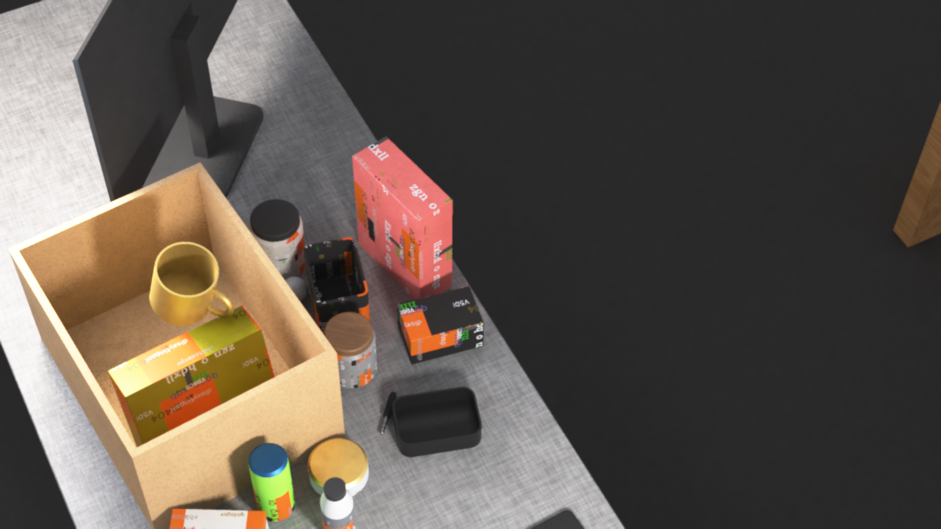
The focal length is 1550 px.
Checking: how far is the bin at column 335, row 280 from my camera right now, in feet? Judging by eye, the bin at column 335, row 280 is 8.0 ft from the camera.
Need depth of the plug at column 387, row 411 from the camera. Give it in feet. The depth of the plug at column 387, row 411 is 7.4 ft.
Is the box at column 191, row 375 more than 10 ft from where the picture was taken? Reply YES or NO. NO.
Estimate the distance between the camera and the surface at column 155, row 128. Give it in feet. In this image, the depth of the surface at column 155, row 128 is roughly 7.8 ft.
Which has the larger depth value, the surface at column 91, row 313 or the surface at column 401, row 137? Of the two, the surface at column 91, row 313 and the surface at column 401, row 137, the farther is the surface at column 401, row 137.
